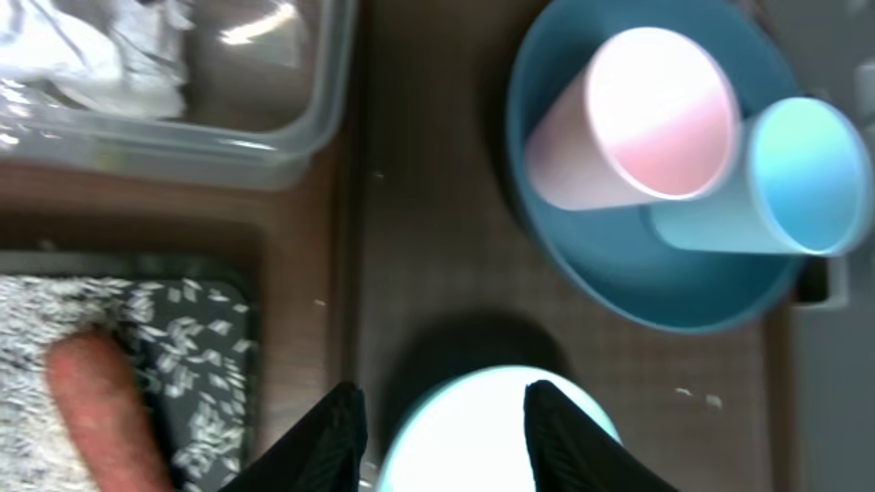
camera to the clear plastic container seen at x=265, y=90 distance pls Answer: 9.0 in
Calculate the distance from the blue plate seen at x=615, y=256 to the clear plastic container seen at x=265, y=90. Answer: 8.7 in
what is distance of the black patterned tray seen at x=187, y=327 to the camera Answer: 8.1 in
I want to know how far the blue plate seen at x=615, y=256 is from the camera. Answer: 10.7 in
